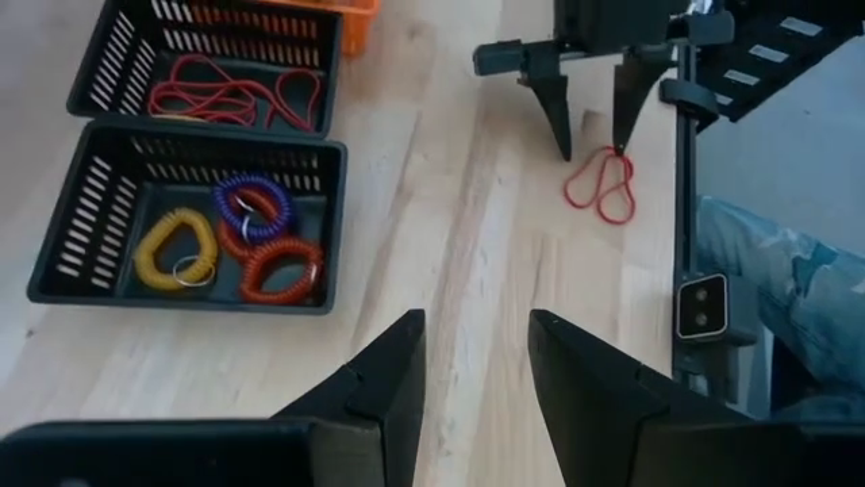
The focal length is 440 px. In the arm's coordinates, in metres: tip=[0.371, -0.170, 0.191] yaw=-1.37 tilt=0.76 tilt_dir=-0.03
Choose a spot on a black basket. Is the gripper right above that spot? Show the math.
Black basket: at (81, 222)
Where the gripper would land: (388, 387)
Gap right in the picture ~ -0.186 m
Gap up in the picture ~ 0.084 m
Picture right, in the arm's axes = (cos(yaw), sin(yaw)) = (cos(-1.37), sin(-1.37)) = (0.199, -0.980)
Picture up, in the arm's axes = (-sin(yaw), cos(yaw)) = (0.980, 0.199)
Move = gap right * picture right + gap up * picture up = -0.186 * (0.199, -0.980) + 0.084 * (0.980, 0.199) = (0.045, 0.199) m
Goal = tip + move = (0.371, -0.170) + (0.045, 0.199) = (0.416, 0.029) m
Length of the move = sqrt(0.045**2 + 0.199**2) = 0.204 m
Lined up (within 0.02 m)? 0.204 >= 0.02, so no
